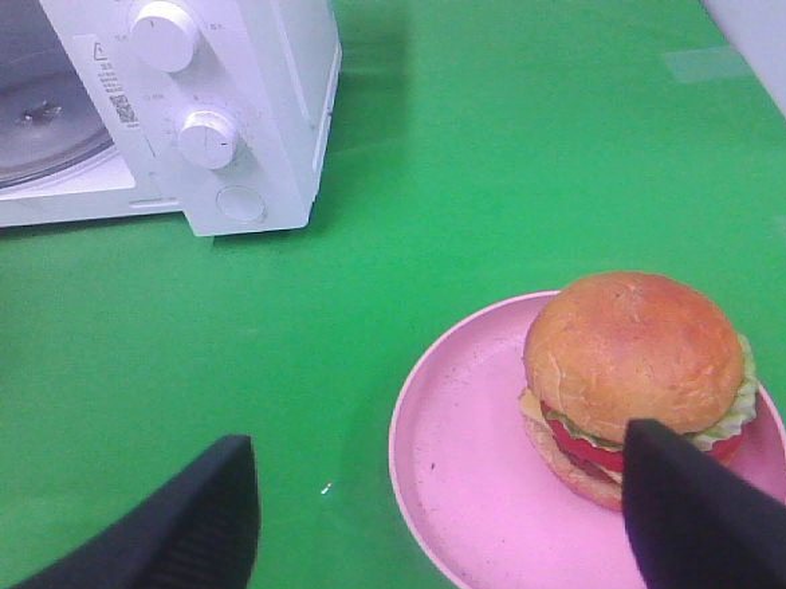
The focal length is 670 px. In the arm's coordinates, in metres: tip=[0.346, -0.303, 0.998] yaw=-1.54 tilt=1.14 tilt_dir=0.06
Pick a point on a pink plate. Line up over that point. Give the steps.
Pink plate: at (470, 495)
Spot straight below the gripper: below the picture
Offset right in the picture ≈ 0.015 m
Offset up in the picture ≈ 0.125 m
Picture right, in the arm's axes = (cos(yaw), sin(yaw)) = (cos(-1.54), sin(-1.54)) = (0.031, -1.000)
Picture up, in the arm's axes = (-sin(yaw), cos(yaw)) = (1.000, 0.031)
Move = offset right × picture right + offset up × picture up = 0.015 × (0.031, -1.000) + 0.125 × (1.000, 0.031) = (0.125, -0.011) m
New position = tip + move = (0.346, -0.303) + (0.125, -0.011) = (0.471, -0.314) m
Distance to move = √(0.125² + (-0.011)²) = 0.125 m
Lined up to begin with (within 0.02 m)? 0.125 ≥ 0.02, so no
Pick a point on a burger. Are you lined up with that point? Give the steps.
Burger: at (631, 354)
Spot straight below the gripper: below the picture
Offset right in the picture ≈ 0.095 m
Offset up in the picture ≈ 0.147 m
Picture right, in the arm's axes = (cos(yaw), sin(yaw)) = (cos(-1.54), sin(-1.54)) = (0.031, -1.000)
Picture up, in the arm's axes = (-sin(yaw), cos(yaw)) = (1.000, 0.031)
Move = offset right × picture right + offset up × picture up = 0.095 × (0.031, -1.000) + 0.147 × (1.000, 0.031) = (0.150, -0.090) m
New position = tip + move = (0.346, -0.303) + (0.150, -0.090) = (0.496, -0.393) m
Distance to move = √(0.150² + (-0.090)²) = 0.175 m
Lined up (within 0.02 m)? 0.175 ≥ 0.02, so no
